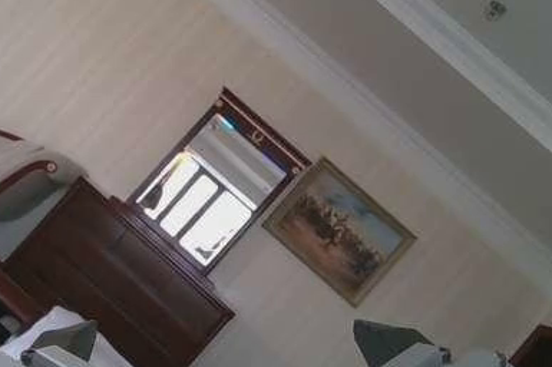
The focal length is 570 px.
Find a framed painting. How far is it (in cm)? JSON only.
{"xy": [329, 222], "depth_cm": 365.6}
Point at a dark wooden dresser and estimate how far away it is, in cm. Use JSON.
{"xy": [93, 260], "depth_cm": 317.4}
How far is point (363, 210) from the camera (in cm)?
366.6
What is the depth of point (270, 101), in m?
3.710
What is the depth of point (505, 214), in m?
3.633
